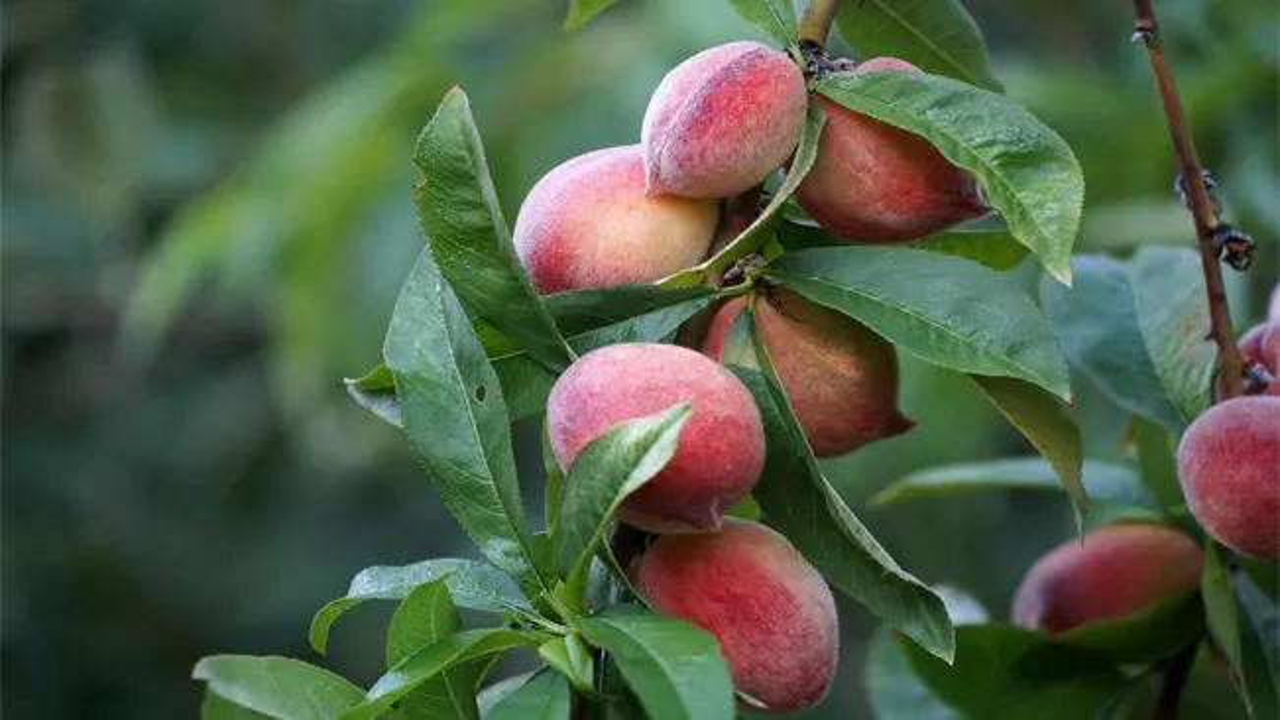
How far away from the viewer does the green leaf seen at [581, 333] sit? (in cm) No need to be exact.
79
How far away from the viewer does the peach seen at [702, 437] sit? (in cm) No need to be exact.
73
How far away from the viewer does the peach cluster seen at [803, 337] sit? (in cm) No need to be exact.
81
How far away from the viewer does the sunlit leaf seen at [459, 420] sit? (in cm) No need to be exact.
78
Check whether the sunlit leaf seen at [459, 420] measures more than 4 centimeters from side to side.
nope
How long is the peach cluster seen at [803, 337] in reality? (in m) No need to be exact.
0.18
